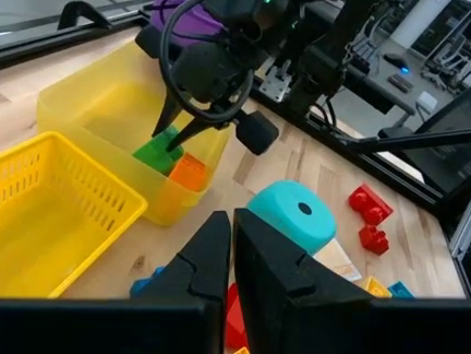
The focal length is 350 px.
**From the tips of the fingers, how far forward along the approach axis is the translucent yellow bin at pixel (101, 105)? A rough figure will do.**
about 38 cm

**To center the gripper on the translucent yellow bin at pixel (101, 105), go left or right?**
left

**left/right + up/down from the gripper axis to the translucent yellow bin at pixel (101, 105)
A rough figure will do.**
left 14 cm, down 4 cm

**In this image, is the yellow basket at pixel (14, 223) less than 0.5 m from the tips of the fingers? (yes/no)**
yes

